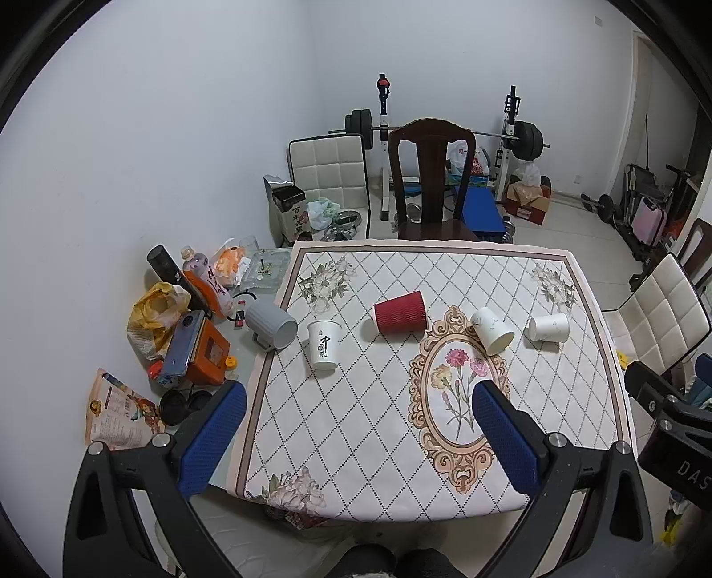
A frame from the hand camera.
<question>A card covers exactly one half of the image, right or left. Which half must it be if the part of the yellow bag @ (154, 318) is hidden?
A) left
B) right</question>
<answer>A)</answer>
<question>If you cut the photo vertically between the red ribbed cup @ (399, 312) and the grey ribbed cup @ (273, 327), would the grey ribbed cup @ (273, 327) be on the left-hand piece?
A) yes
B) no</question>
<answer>A)</answer>
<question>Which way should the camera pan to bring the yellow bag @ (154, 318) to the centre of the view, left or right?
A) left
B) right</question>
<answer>A)</answer>
